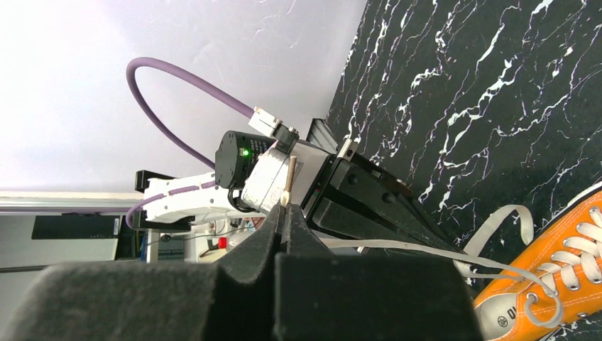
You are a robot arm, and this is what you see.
Give me the depth of pixel (532, 300). Give it in inches. 10.9
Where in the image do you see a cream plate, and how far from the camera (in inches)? Not visible.
What is the distance between the camera and the shoe (inches)? 10.6
